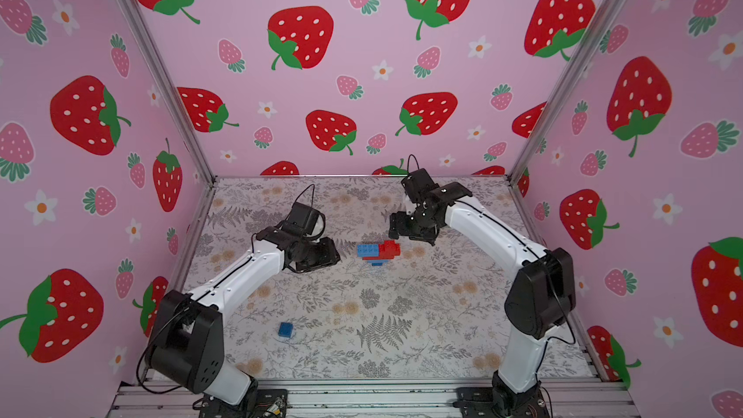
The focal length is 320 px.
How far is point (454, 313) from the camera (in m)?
0.899
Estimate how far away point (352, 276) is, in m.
0.974
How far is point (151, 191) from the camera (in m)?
0.927
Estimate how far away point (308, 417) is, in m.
0.739
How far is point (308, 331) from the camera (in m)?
0.867
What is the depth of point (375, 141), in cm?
114.9
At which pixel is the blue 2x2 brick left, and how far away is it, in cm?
(285, 329), 85.8 cm
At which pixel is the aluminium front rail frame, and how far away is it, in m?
(467, 414), 0.739 m
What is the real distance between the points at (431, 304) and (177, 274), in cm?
79.4
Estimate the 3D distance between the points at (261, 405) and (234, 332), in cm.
20.2
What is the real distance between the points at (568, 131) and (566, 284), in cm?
66.4
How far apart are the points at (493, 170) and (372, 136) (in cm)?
51.0
